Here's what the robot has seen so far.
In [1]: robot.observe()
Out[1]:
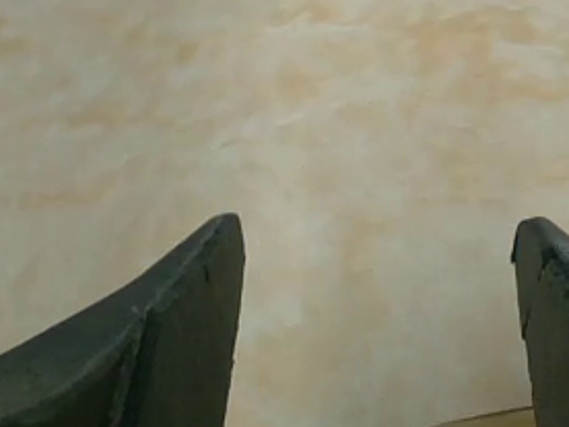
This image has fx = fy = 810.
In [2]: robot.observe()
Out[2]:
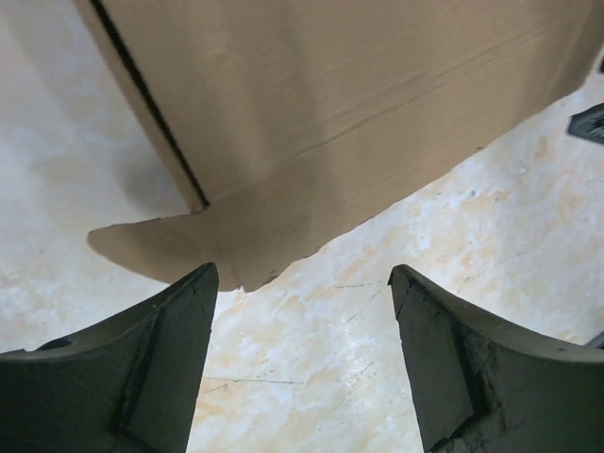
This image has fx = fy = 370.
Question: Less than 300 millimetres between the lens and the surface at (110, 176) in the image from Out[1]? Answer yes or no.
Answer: no

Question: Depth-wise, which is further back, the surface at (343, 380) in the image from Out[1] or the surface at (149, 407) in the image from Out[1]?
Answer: The farther one is the surface at (343, 380) in the image from Out[1].

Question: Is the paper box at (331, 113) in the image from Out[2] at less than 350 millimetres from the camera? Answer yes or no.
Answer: yes

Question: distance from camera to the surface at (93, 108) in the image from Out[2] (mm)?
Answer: I'd say 165 millimetres.

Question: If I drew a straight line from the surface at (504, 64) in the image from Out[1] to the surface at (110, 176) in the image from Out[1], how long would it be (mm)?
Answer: My estimate is 241 millimetres.

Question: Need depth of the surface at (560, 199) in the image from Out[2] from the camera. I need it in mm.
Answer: Close to 335 millimetres.

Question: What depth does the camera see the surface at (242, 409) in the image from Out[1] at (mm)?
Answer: Roughly 421 millimetres.

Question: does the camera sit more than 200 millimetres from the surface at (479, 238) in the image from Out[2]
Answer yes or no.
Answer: yes

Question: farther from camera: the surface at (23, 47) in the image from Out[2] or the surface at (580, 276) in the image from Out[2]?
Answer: The surface at (580, 276) in the image from Out[2] is more distant.

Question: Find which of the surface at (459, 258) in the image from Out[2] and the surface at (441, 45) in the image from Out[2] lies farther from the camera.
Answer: The surface at (459, 258) in the image from Out[2] is the more distant one.

